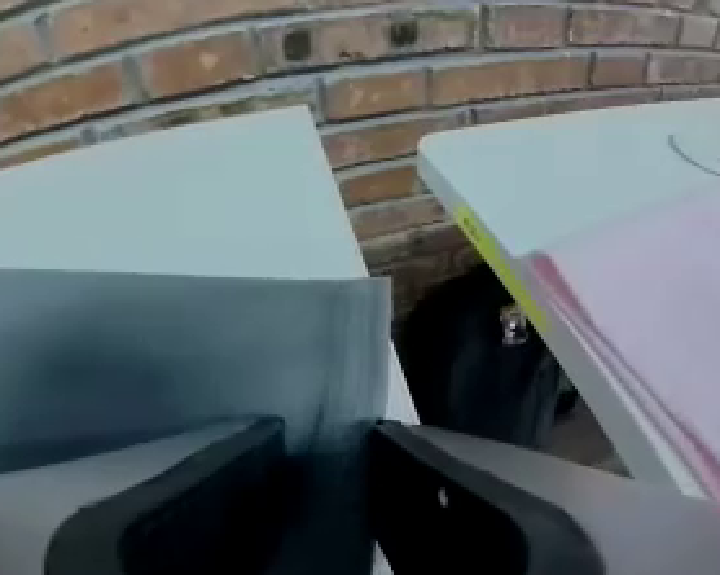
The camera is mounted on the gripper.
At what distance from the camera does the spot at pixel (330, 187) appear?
20.4 cm.
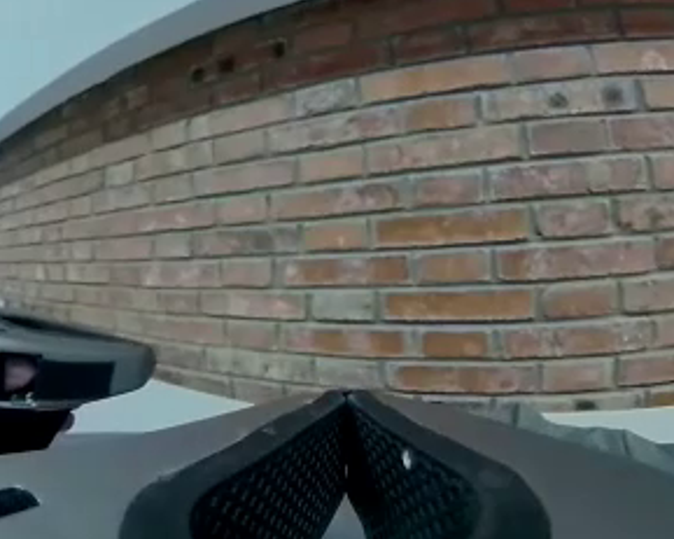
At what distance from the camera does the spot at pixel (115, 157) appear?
75.3 cm.
